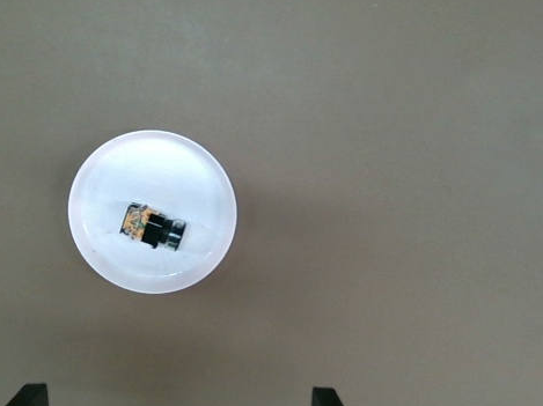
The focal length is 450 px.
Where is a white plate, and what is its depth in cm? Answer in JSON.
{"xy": [162, 170], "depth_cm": 49.5}
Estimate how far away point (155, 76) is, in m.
0.474
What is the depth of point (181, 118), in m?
0.486
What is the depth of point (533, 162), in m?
0.515
